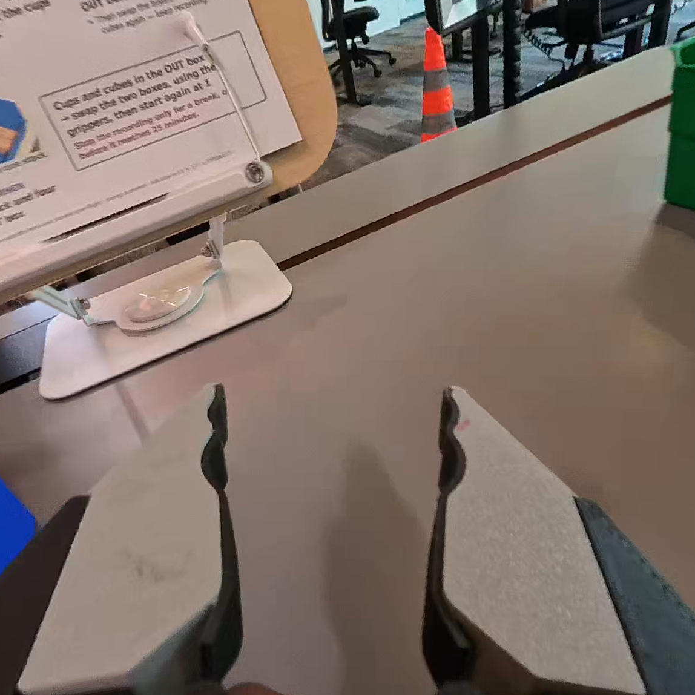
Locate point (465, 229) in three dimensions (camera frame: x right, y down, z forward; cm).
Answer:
(10.4, -9.6, 46.0)

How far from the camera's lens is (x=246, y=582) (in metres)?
0.22

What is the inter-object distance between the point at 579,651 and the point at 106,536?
0.07 metres

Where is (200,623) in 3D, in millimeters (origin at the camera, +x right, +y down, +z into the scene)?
(-21, 39, 62)

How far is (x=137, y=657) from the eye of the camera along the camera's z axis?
5.7 centimetres

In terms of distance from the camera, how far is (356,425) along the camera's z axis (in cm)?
28.7

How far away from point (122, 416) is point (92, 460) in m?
0.04

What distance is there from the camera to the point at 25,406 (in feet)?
1.26

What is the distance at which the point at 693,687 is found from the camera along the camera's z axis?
0.182ft

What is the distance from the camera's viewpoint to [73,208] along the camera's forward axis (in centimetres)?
31.1

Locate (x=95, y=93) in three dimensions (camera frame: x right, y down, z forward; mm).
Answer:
(-149, -143, 314)

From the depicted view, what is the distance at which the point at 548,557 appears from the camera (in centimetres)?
7.5

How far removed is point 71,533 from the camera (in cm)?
7.7

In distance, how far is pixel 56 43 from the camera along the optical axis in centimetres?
30.6
